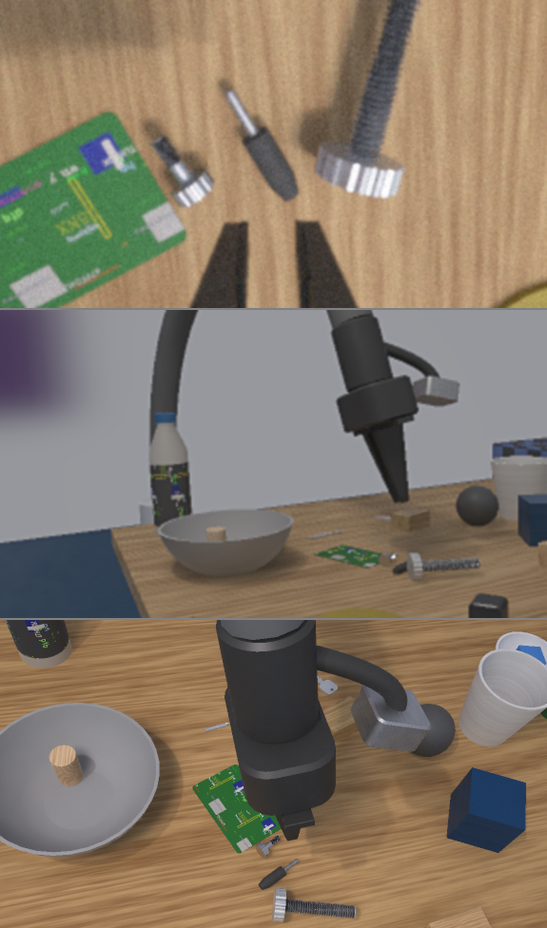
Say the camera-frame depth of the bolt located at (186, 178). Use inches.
7.0
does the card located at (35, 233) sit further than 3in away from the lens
Yes
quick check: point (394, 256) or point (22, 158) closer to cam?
point (22, 158)
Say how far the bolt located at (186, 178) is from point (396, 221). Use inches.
3.3
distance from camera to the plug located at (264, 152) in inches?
7.1
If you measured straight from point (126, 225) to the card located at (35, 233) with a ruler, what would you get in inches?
1.2
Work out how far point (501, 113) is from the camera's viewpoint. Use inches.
8.0
